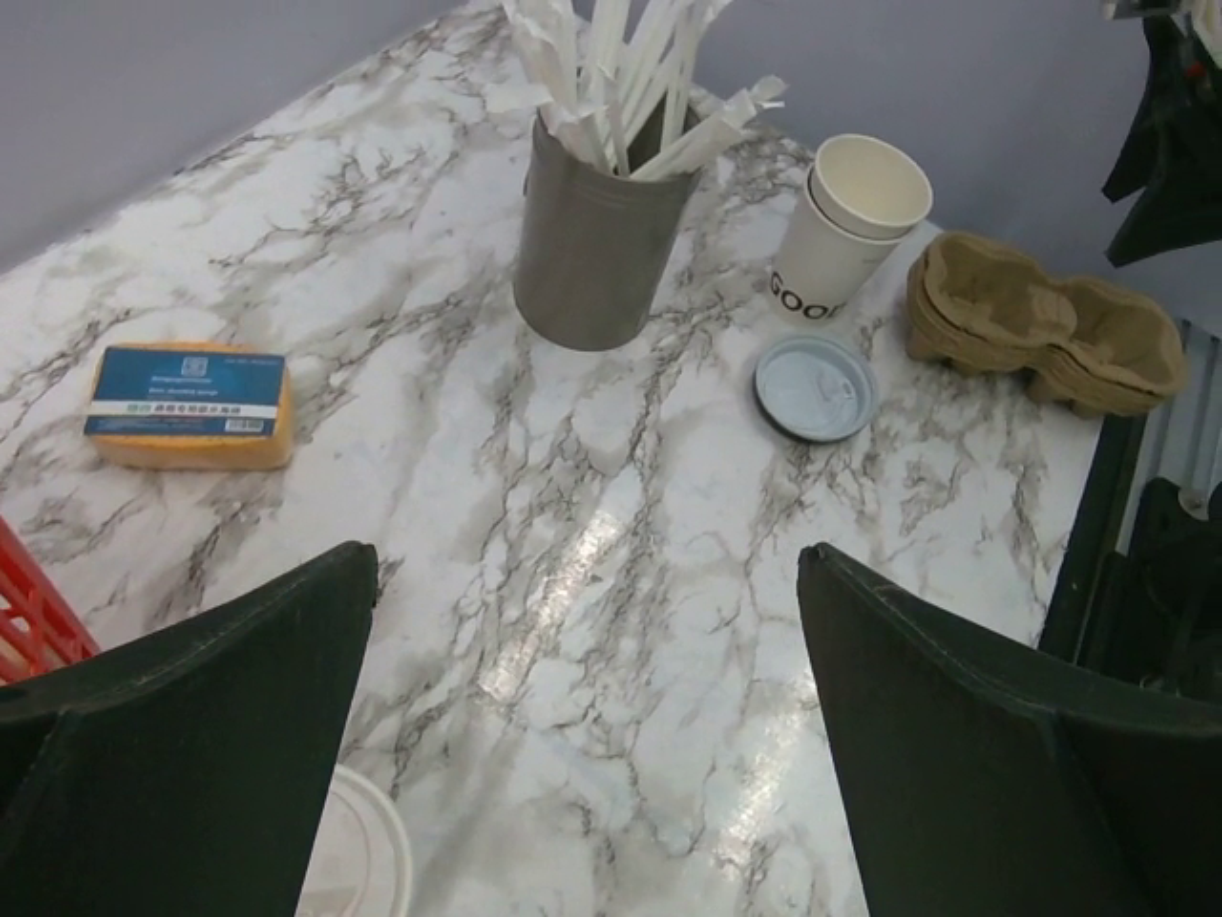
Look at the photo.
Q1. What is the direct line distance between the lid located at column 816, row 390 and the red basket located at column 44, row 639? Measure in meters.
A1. Approximately 0.484 m.

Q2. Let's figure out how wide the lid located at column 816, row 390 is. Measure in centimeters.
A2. Approximately 9.4 cm.

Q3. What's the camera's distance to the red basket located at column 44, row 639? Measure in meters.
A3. Approximately 0.297 m.

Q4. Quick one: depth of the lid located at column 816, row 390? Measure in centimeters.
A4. Approximately 56.7 cm.

